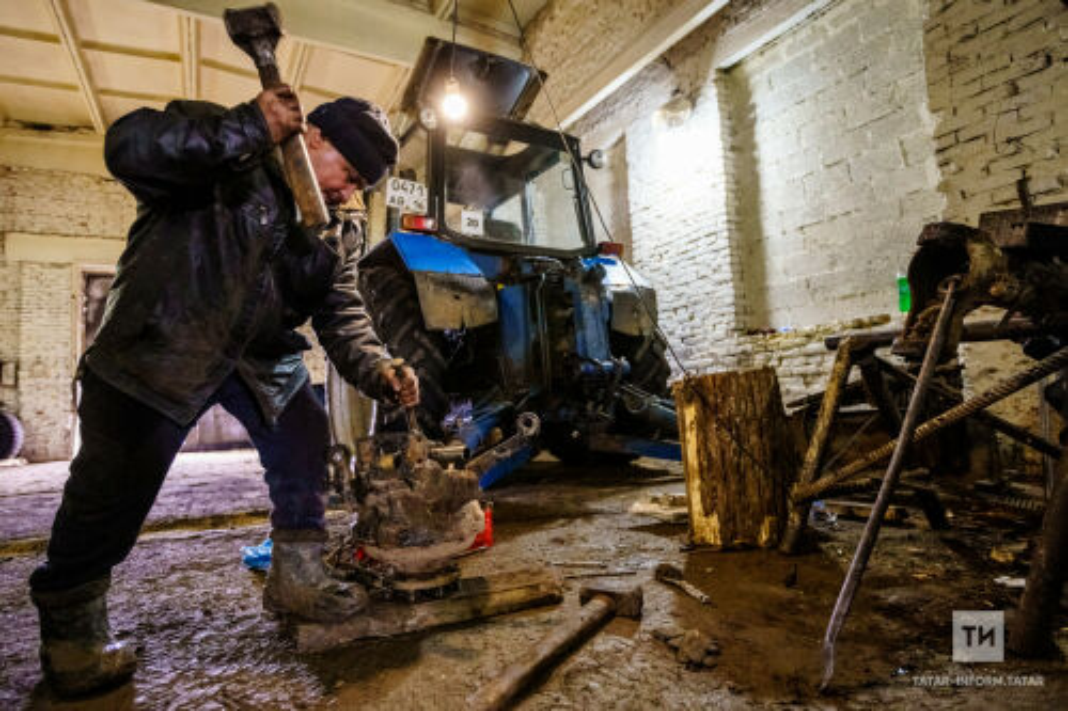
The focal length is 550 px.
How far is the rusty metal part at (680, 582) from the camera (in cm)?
198.2
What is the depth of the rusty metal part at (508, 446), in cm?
207.4
